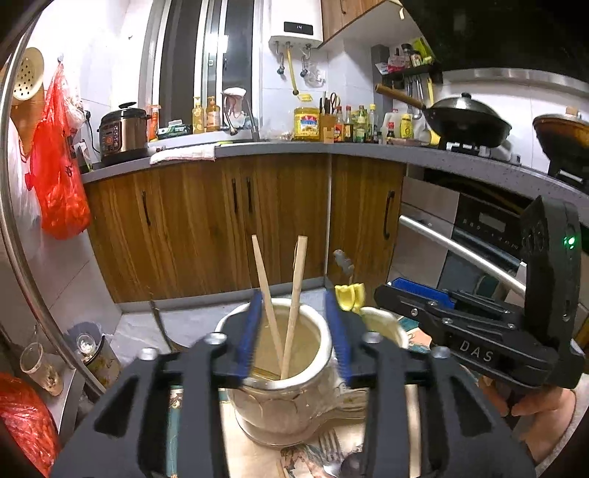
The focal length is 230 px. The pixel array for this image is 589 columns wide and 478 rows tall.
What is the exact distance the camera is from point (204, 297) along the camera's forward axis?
1.084 metres

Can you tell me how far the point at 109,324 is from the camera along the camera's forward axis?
32.69 inches

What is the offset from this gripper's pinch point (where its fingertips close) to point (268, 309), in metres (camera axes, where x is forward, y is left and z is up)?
(0.042, 0.018, -0.019)

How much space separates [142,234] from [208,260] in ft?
1.128

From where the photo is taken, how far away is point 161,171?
2.596ft

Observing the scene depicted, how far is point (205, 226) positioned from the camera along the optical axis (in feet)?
3.096

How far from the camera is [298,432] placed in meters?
0.170

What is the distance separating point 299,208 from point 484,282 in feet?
2.707

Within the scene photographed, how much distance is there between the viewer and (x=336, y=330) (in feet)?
0.319

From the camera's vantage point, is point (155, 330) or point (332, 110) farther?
point (332, 110)

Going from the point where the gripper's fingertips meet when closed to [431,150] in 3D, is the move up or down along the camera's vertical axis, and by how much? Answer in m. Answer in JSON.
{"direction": "up", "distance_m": 0.241}

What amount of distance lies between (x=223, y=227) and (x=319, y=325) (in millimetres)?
887

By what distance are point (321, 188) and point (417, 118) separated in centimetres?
70.2

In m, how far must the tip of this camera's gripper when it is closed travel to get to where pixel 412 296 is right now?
0.086

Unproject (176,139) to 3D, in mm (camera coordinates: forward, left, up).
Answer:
(1206, 740, 650)

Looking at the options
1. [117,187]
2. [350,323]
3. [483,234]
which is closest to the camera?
[350,323]

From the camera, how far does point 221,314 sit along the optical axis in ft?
3.555

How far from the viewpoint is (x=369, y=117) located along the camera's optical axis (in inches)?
45.42

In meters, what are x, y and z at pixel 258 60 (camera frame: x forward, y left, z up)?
(1.237, 0.245, 1.301)

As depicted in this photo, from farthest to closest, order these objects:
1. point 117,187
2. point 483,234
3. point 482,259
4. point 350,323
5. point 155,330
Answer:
point 155,330, point 117,187, point 483,234, point 482,259, point 350,323

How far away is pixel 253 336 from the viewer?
91mm

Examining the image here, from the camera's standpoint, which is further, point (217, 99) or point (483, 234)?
point (217, 99)

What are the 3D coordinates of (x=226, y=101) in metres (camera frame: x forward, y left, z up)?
(1.038, 0.359, 0.770)

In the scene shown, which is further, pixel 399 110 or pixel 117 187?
pixel 399 110

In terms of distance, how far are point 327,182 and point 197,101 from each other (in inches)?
42.40

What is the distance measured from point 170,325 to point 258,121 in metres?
1.327

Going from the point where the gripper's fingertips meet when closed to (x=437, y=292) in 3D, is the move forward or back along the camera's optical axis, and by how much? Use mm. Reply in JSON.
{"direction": "forward", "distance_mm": 28}
